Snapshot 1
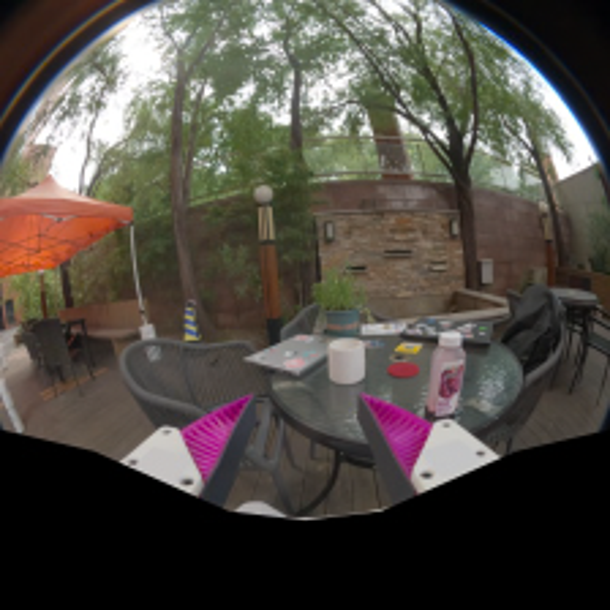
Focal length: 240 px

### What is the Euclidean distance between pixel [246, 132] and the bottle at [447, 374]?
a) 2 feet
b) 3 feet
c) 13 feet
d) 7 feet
c

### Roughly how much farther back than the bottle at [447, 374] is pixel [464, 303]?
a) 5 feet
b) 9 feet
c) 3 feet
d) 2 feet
b

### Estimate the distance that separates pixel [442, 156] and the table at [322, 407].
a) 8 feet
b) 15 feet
b

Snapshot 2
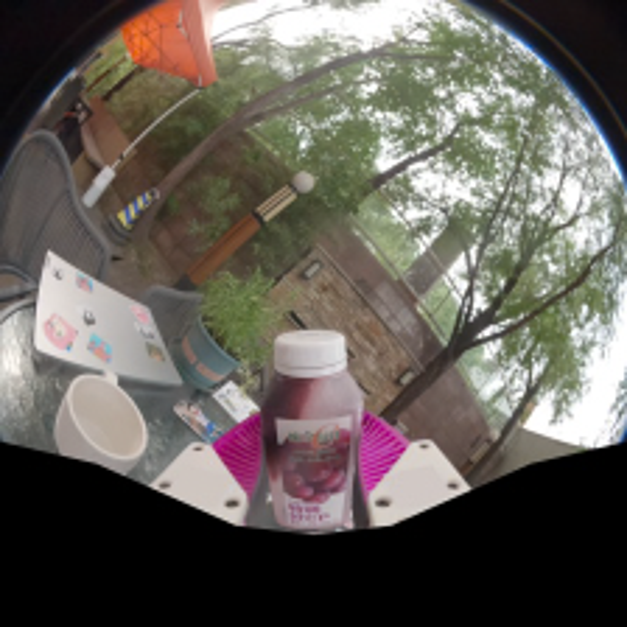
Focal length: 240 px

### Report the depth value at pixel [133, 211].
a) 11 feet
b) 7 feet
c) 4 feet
b

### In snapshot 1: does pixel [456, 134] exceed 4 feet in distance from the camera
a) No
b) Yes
b

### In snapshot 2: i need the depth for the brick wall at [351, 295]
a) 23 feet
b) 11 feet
b

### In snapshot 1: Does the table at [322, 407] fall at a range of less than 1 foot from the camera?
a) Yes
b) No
b

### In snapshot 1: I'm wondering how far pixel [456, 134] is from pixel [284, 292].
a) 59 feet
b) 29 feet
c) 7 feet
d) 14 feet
d

